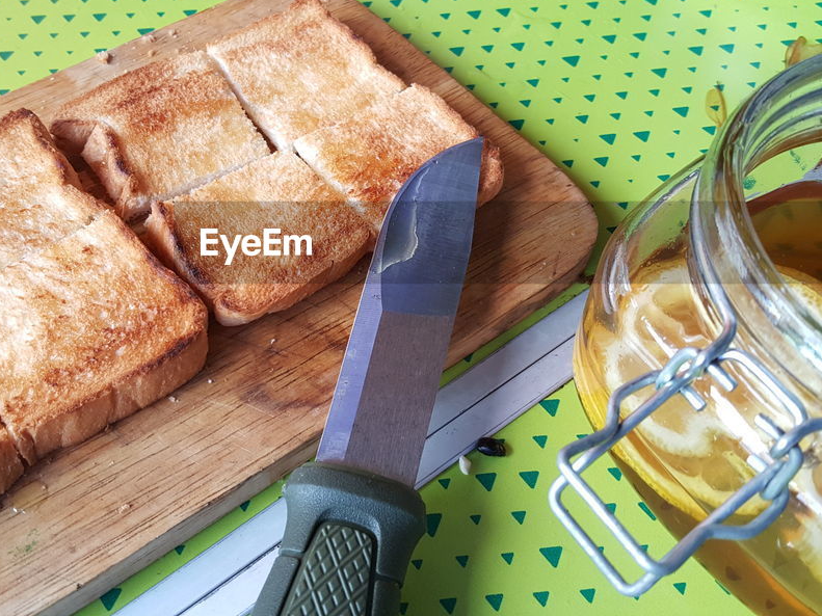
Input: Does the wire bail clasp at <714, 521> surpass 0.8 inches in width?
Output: yes
